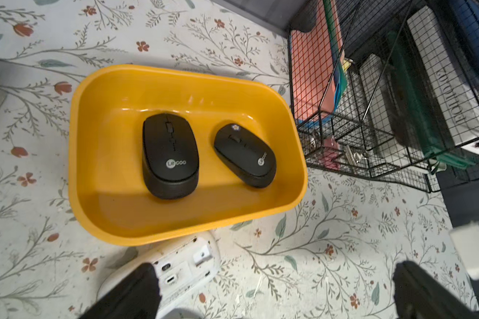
How far past the fingertips, in the pointing direction, is the larger black mouse at column 169, row 155? I need it in cm.
17 cm
side-to-side offset of the smaller black mouse at column 245, row 155 from fingertips
I need it in cm.
4 cm to the left
Suppose you drive the end effector forward by 10 cm. Would you still come up short of the smaller black mouse at column 245, row 155?
yes
Should the end effector go left or right so it's aligned with the larger black mouse at column 169, row 155?
left
